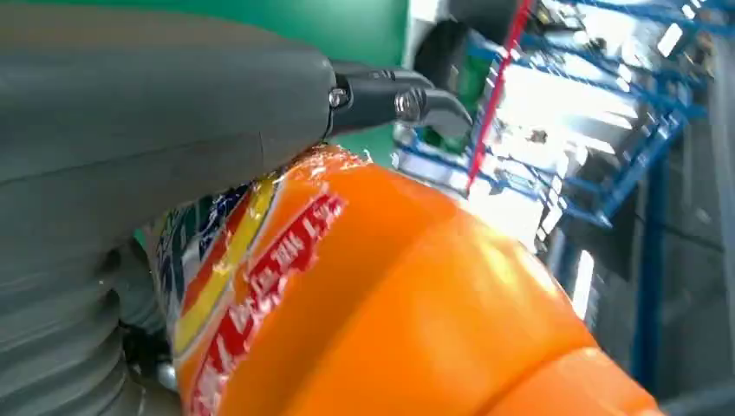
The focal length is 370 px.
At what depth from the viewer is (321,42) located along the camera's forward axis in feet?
1.853
